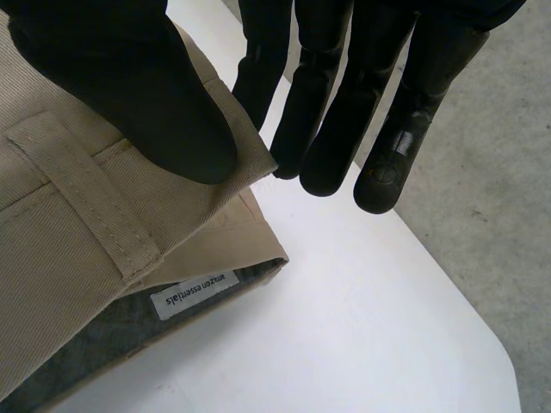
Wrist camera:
Locate a white label and estimate the distance from the camera (centimetres). -> x=194, y=293, 23.0 cm
